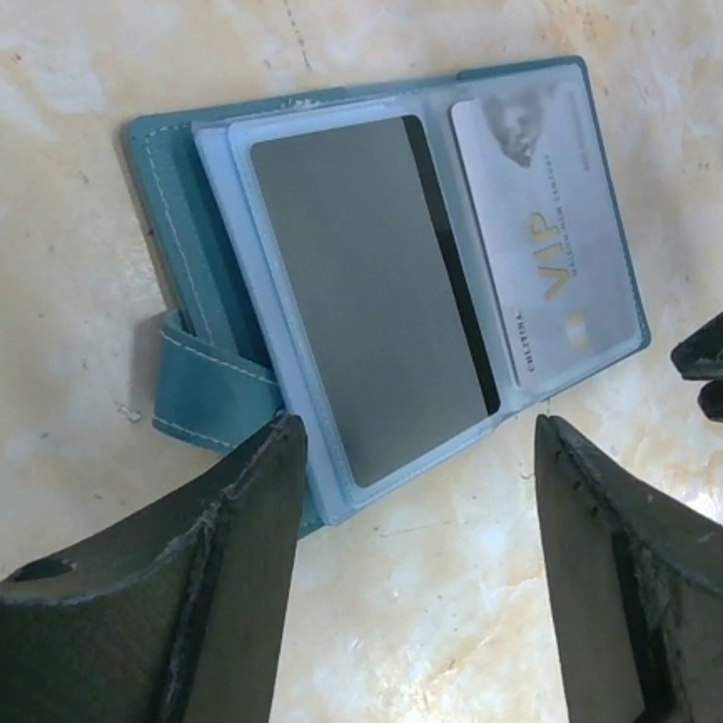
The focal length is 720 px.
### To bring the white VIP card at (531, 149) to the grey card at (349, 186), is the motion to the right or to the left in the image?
Left

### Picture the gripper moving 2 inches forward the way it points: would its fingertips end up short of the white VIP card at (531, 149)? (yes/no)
Yes

